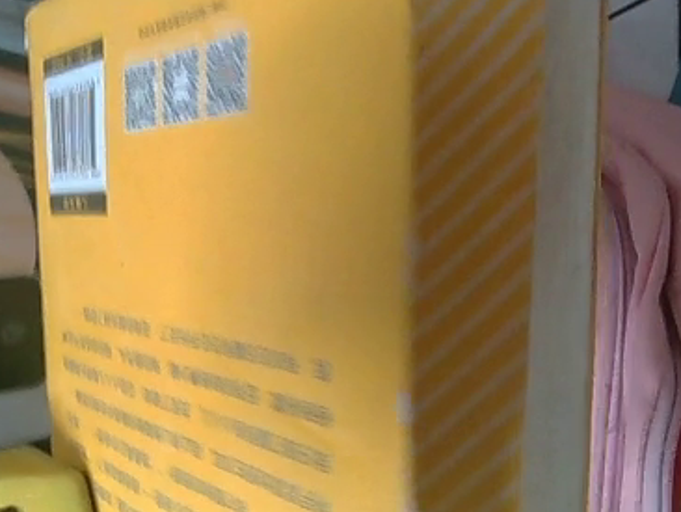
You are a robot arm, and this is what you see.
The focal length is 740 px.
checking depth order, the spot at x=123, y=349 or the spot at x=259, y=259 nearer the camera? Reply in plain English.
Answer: Going with the spot at x=259, y=259.
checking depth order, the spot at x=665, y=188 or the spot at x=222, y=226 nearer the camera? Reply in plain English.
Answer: Going with the spot at x=222, y=226.
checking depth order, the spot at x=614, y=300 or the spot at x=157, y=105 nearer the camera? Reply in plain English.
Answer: Going with the spot at x=157, y=105.
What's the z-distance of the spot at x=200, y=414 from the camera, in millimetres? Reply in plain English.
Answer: The spot at x=200, y=414 sits about 137 mm away.
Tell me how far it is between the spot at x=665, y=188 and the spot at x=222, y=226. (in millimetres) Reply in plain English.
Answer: It comes to 251 mm.
